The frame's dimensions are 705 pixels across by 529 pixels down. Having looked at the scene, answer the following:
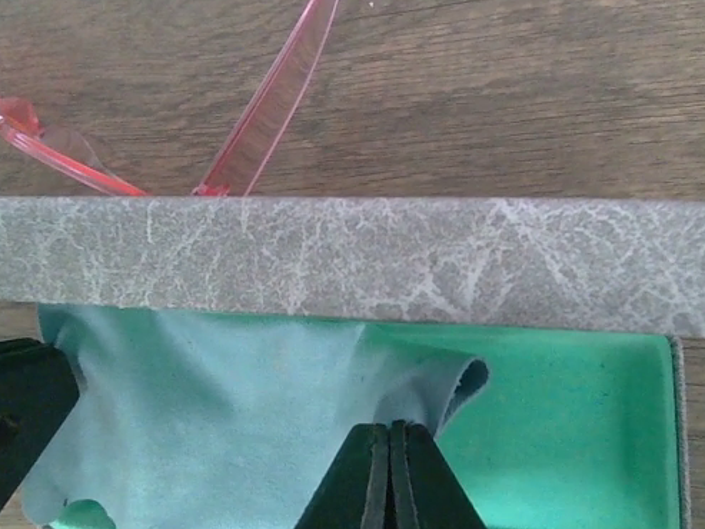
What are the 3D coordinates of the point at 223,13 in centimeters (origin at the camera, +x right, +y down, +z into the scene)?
(-4.5, -8.8, 19.5)

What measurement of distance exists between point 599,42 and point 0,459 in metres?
0.184

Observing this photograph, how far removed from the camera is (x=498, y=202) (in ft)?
0.235

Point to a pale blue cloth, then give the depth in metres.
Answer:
[212, 442], 0.136 metres

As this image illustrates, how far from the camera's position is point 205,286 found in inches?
3.15

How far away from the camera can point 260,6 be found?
0.192 meters

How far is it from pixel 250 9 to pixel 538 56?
3.90 inches

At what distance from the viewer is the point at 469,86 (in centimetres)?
16.8

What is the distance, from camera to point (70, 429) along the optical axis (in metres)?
0.141

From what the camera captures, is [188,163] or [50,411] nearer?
[50,411]

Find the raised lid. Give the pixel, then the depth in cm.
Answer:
[382, 262], 7.4 cm

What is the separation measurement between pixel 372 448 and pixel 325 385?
5.0cm

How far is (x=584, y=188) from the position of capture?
0.153 meters

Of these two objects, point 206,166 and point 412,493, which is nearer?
point 412,493

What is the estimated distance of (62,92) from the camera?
0.671 ft

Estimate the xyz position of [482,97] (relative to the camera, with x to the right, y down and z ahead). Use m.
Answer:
(0.039, -0.050, 0.166)

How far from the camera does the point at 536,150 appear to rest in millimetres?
159

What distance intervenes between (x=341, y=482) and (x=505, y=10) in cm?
15.4

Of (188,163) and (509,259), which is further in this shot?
(188,163)
